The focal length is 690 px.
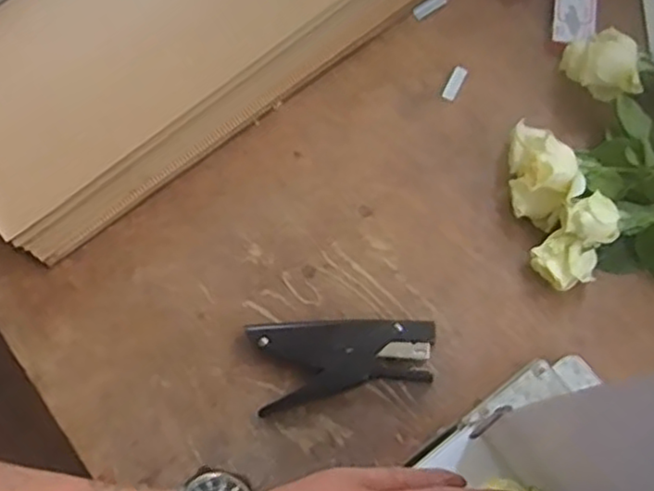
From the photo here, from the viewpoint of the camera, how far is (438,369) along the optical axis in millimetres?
565

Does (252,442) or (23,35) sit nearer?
(252,442)

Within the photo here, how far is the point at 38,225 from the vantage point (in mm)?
584

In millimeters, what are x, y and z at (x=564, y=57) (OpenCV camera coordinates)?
(212, -167, 615)

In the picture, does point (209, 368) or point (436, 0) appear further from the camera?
point (436, 0)

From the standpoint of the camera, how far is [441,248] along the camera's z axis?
59.6 centimetres

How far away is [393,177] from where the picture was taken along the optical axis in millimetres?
616

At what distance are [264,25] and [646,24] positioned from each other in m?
0.351

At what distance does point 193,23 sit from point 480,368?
38.9 cm

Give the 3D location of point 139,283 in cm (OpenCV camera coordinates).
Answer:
(-16.4, 3.3, 60.3)

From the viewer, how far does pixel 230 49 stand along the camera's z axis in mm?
611

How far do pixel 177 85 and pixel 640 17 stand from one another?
1.406ft

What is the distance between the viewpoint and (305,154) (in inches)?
24.62

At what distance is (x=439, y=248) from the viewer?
0.595m

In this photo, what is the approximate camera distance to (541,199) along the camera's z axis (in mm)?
572

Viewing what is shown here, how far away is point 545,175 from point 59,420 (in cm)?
44.0

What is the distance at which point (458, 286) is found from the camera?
584mm

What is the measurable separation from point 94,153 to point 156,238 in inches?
3.55

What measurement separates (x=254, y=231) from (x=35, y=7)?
0.284m

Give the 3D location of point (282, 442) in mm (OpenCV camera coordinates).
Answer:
(-36, 158, 554)

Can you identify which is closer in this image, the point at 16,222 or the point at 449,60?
the point at 16,222
